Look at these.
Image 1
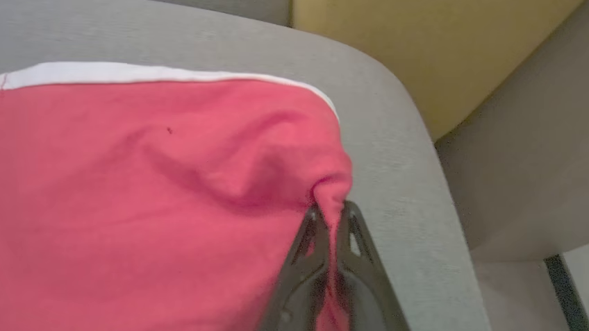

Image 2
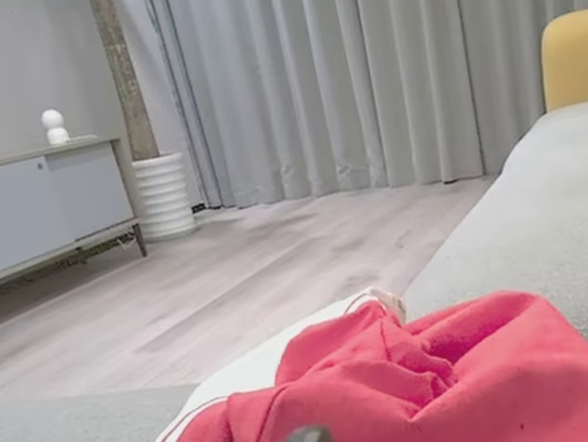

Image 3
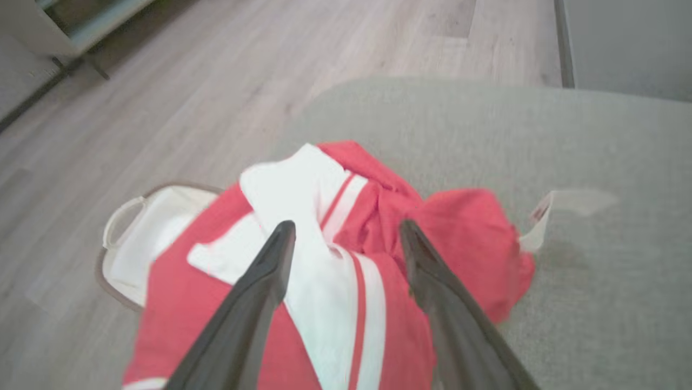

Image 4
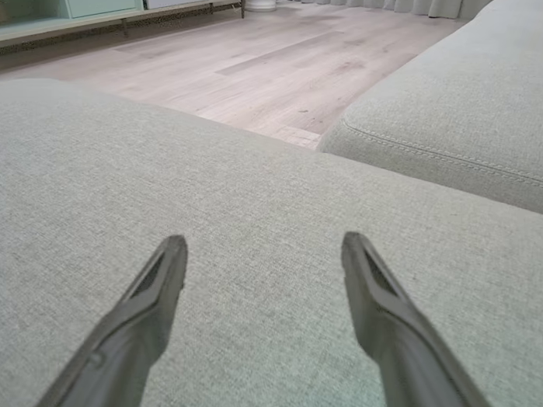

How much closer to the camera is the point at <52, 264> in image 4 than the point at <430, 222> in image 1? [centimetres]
5.3

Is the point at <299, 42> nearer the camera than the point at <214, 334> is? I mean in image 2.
no

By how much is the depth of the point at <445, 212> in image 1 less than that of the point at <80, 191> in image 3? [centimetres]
60.7

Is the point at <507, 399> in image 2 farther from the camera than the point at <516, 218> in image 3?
yes

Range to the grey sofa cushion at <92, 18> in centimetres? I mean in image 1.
26.7

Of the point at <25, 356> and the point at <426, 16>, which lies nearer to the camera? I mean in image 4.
point at <25, 356>

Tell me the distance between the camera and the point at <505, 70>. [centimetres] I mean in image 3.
79.9

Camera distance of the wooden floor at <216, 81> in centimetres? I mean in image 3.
103.5

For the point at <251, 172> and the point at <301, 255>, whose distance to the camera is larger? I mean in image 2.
point at <251, 172>

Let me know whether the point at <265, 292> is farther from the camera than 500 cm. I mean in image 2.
no

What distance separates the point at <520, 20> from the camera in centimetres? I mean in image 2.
361.6

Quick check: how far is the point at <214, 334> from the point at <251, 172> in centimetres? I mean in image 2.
237.0

